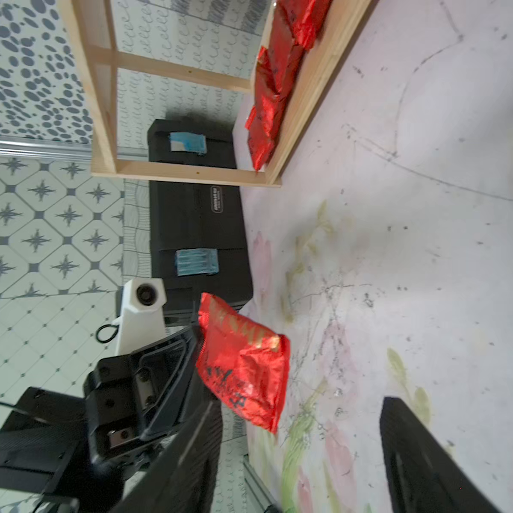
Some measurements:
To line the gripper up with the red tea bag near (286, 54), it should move 1.4 centimeters to the left and 12.3 centimeters up.
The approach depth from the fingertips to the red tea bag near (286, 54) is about 26.9 centimeters.
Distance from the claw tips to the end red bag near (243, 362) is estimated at 8.3 centimeters.
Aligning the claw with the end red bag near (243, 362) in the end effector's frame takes 3.3 centimeters to the left and 4.3 centimeters down.
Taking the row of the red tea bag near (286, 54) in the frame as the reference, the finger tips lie below it.
